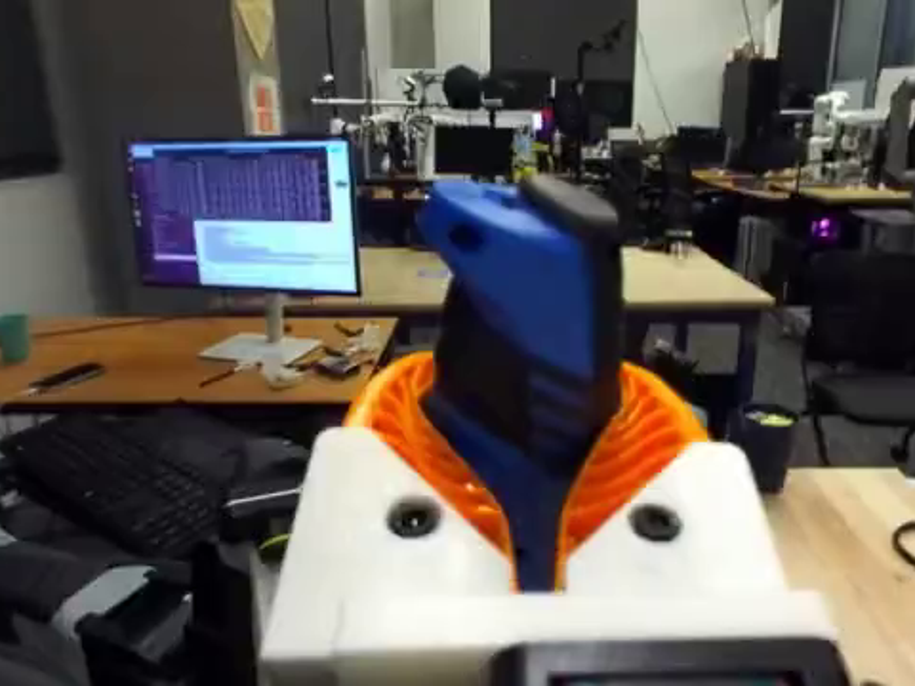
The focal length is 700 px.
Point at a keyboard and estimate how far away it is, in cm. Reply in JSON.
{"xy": [96, 467], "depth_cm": 96.0}
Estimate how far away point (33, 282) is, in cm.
281.2
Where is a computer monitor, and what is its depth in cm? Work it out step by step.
Pixel: (244, 216)
Edges: (244, 140), (244, 288)
Apparent span = 288 - 140 = 148 px
True span ~ 35.7 cm
Depth = focal length * true span / apparent span = 700 * 35.7 / 148 = 168.9 cm
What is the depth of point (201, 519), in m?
0.842
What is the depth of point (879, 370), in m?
2.660
